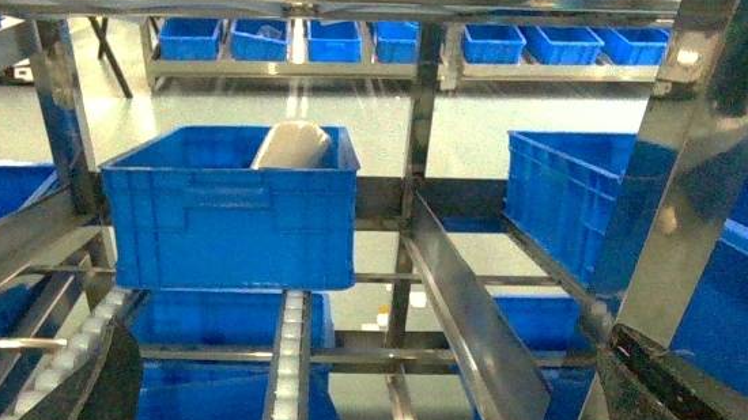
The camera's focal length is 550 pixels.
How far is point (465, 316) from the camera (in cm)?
66.9
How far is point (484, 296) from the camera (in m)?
0.625
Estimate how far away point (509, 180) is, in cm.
105.5
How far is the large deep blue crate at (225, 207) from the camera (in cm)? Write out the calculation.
Real span ≈ 30.1 cm
Edge pixels: (112, 207), (354, 207)
Span in the image = 354 - 112 = 242 px
Depth = focal length * real span / span in the image = 550 * 30.1 / 242 = 68.4 cm
